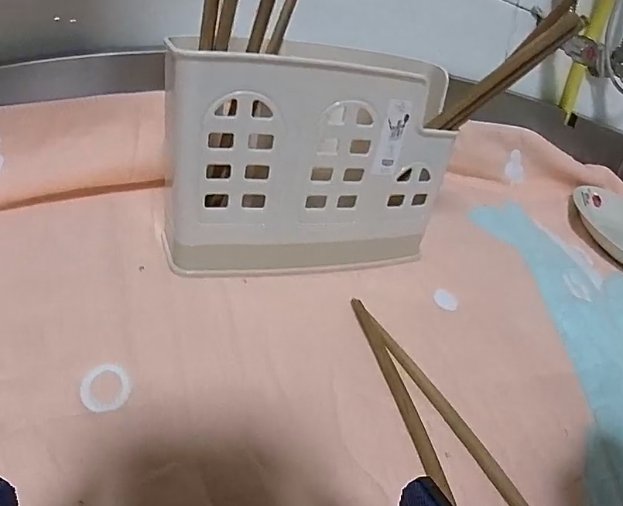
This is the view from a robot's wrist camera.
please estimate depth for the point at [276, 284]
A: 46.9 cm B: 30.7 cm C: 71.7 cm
B
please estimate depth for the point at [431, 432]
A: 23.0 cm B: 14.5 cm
A
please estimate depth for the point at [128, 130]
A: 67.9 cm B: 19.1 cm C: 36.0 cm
C
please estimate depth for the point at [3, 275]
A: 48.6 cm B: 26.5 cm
B
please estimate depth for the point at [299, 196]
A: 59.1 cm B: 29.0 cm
B
